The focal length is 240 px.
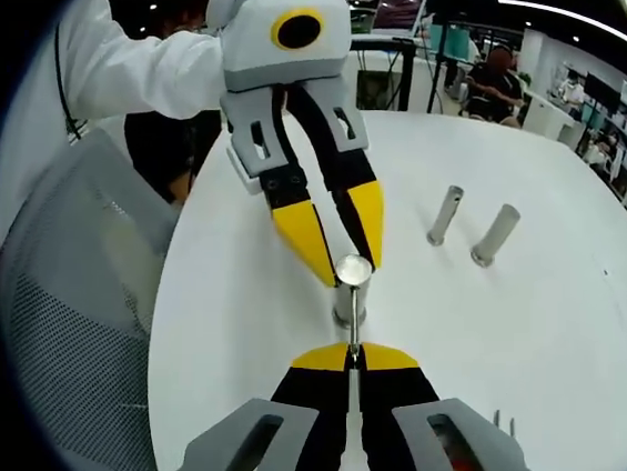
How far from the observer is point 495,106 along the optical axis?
4.456ft

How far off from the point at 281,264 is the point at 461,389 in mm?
179

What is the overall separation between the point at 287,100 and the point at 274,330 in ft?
0.544

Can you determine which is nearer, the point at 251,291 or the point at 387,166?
the point at 251,291

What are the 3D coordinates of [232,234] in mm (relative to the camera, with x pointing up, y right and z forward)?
(1, -83, 233)

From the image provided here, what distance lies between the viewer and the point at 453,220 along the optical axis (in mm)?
226

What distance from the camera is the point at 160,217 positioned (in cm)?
24.2

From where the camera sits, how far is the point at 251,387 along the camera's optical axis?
5.39 inches

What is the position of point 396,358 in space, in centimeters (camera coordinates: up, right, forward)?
(-5.1, 3.4, 8.5)

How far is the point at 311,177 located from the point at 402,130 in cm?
21.9

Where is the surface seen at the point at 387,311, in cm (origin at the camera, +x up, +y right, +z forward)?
(-5.9, 5.6, 16.8)

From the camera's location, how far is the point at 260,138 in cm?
12.8

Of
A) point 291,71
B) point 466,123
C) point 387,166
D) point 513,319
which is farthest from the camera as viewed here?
point 466,123

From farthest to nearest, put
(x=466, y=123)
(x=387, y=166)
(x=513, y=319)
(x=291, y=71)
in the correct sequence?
(x=466, y=123)
(x=387, y=166)
(x=513, y=319)
(x=291, y=71)

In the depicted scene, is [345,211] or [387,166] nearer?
[345,211]

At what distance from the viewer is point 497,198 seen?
248mm

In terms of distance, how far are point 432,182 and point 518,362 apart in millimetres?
234

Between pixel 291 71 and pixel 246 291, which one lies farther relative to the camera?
pixel 246 291

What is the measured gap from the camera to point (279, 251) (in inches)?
8.45

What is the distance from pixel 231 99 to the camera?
0.396 ft

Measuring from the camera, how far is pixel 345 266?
12.4 centimetres

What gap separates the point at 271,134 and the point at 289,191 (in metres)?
0.036

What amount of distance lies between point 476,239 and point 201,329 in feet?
0.907
